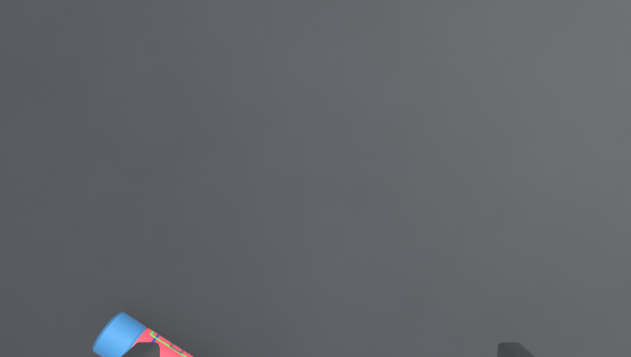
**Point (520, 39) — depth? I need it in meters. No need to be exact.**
0.16 m or so.

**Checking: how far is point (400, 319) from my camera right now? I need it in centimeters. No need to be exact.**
It's roughly 18 cm from the lens.

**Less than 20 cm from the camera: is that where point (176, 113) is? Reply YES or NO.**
YES

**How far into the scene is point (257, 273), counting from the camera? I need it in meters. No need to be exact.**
Looks like 0.18 m.

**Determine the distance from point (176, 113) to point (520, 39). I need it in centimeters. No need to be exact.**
Best guess: 12 cm.

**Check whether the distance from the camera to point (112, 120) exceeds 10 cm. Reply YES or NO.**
YES

